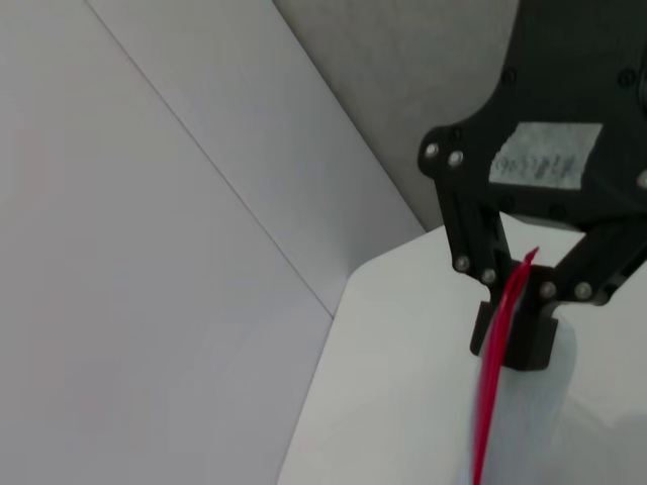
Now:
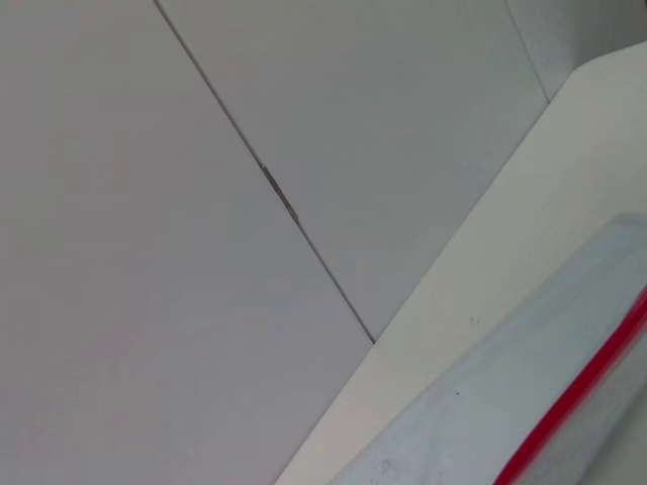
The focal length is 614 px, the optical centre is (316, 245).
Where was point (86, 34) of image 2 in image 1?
out of view
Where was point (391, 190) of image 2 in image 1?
out of view
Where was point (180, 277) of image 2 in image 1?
out of view
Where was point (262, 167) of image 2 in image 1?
out of view
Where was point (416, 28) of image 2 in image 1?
[164, 297]
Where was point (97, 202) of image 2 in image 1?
out of view
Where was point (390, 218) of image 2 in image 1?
out of view
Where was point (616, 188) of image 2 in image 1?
[411, 443]
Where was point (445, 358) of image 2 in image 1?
out of view
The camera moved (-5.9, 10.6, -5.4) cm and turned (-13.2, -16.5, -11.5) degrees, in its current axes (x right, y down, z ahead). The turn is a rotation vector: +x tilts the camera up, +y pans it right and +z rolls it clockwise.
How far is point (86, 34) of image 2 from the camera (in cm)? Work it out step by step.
Match in image 1: out of view, so can't triangulate
Depth ~ 33.6 cm
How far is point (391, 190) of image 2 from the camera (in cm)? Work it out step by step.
Match in image 1: out of view, so can't triangulate
Depth ~ 49.8 cm
